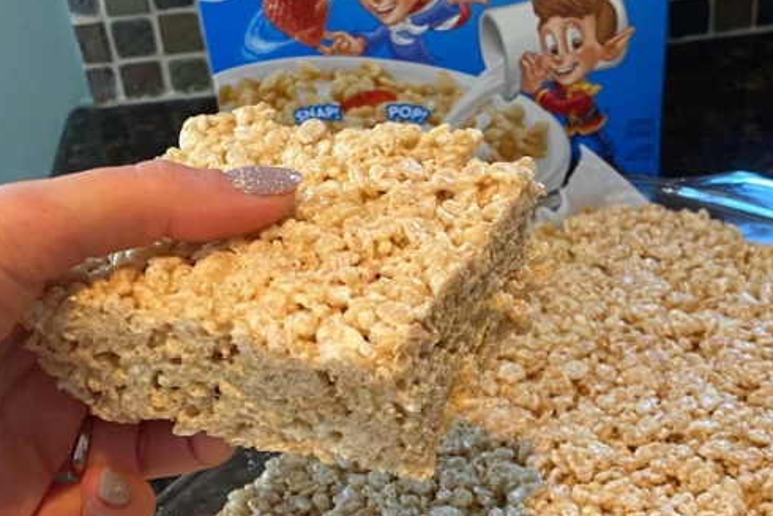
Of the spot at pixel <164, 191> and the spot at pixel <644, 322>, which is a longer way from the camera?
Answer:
The spot at pixel <644, 322>
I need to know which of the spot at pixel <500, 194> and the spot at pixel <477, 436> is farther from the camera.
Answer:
The spot at pixel <477, 436>
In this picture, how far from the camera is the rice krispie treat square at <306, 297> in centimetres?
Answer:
31.6 cm
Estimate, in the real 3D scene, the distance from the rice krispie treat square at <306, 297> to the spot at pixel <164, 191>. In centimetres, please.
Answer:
3.5 cm
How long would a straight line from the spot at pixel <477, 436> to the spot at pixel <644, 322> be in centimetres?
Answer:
5.7 cm
